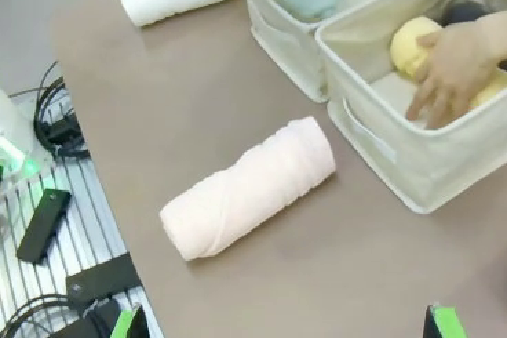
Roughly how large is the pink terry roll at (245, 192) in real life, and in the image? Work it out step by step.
Real span ~ 21.4 cm
Opposite edges: (172, 242), (325, 139)
Apparent span = sqrt((325 - 172)**2 + (242 - 139)**2) = 184 px
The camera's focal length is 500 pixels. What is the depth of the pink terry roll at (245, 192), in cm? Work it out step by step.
Depth = focal length * real span / apparent span = 500 * 21.4 / 184 = 58.2 cm
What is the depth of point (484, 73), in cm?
49.3
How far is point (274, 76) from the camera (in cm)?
75.2
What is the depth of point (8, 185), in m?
0.93
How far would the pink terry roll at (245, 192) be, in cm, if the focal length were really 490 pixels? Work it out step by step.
Depth = focal length * real span / apparent span = 490 * 21.4 / 184 = 57.0 cm
